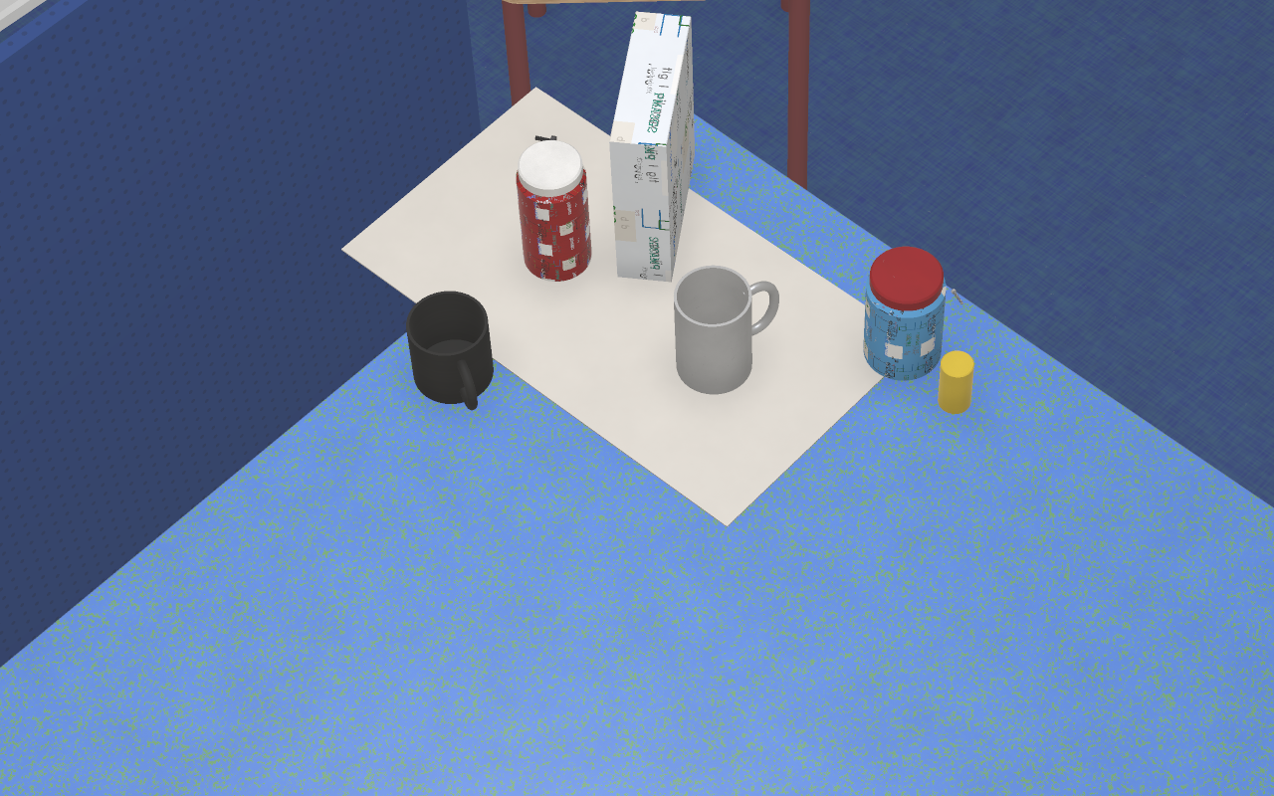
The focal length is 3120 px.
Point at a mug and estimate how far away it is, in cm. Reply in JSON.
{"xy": [450, 347], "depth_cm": 313.5}
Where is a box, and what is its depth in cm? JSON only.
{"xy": [653, 146], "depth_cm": 301.3}
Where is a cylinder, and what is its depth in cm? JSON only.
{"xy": [955, 382], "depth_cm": 302.9}
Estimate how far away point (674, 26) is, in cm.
310.2
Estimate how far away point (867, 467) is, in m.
3.038
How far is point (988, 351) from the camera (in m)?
3.117
